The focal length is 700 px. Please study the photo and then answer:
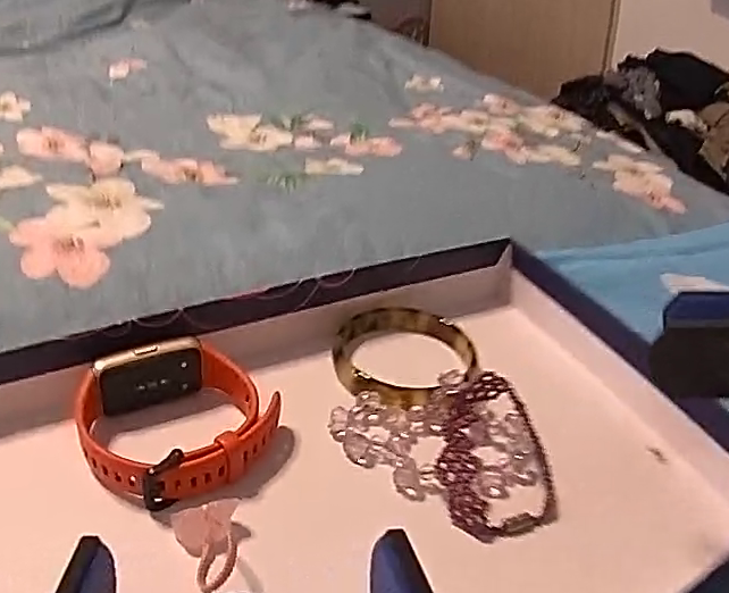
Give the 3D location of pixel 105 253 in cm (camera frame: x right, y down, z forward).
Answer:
(-17.8, -3.2, 46.1)

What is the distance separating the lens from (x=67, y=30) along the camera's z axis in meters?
1.29

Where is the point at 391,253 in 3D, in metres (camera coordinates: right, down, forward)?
(0.020, -0.032, 0.523)

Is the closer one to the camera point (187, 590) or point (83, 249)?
point (187, 590)

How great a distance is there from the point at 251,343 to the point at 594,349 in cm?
15.3

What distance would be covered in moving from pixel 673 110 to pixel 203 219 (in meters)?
1.41

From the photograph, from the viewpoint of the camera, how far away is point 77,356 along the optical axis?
0.25 m

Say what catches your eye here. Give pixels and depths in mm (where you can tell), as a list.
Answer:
- orange smartwatch (172, 426): 251 mm
- clear bead bracelet (376, 437)
- amber bangle (404, 352)
- pink charm (217, 540): 206 mm
- purple bead bracelet (495, 466)

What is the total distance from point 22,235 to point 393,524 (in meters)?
0.36

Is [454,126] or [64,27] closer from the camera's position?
[454,126]

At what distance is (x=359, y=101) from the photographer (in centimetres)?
93.8

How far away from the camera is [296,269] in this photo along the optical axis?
0.49 metres

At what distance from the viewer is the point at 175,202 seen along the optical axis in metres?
0.55

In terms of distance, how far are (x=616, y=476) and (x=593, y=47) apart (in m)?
2.02

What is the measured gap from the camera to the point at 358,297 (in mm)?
308

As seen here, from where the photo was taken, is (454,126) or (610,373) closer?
(610,373)

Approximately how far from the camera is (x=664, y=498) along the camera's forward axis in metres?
0.25

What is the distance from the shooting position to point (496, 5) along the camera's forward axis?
2.29 m
